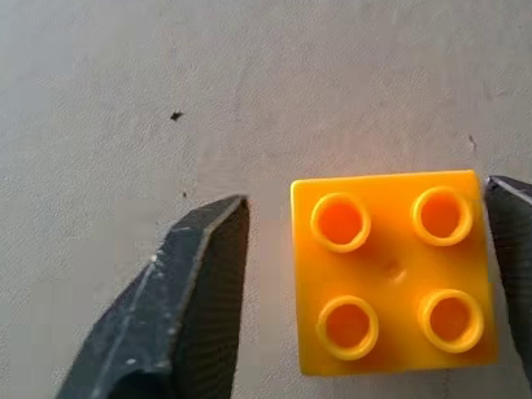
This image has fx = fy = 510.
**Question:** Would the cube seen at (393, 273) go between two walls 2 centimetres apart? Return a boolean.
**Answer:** False

